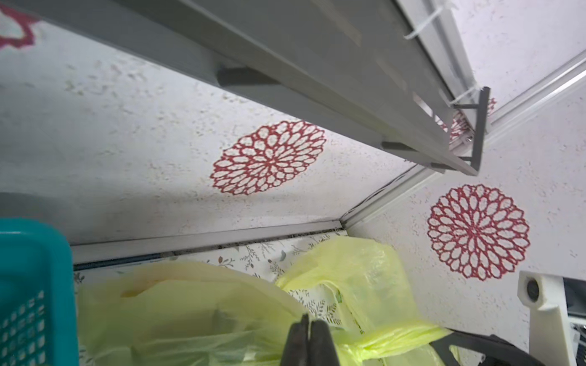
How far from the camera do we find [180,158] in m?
0.306

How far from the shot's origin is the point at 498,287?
598 millimetres

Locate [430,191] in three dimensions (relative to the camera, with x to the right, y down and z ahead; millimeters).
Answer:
(351, 20, 693)

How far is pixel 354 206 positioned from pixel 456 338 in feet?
1.653

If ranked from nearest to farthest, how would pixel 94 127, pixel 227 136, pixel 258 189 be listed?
1. pixel 94 127
2. pixel 227 136
3. pixel 258 189

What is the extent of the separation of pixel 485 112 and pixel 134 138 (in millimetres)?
416

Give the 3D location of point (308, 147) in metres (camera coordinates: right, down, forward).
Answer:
(0.024, -0.048, 0.401)

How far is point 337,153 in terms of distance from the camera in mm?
445

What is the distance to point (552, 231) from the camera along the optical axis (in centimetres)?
53.7

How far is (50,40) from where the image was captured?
170 mm

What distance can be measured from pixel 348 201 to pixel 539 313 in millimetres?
440

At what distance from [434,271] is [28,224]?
29.20 inches

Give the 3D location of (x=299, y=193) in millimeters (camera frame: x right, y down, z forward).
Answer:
(14, 18, 513)

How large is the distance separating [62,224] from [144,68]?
8.28 inches

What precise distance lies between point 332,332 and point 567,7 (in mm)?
502

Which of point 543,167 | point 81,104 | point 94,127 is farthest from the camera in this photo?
point 543,167

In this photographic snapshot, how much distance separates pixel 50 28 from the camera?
165 millimetres

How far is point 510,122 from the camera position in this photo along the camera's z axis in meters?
0.567

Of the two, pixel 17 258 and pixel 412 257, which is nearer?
pixel 17 258

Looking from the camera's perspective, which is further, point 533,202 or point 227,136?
point 533,202

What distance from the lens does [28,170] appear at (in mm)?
242

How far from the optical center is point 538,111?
1.799 ft

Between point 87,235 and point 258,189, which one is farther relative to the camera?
point 258,189
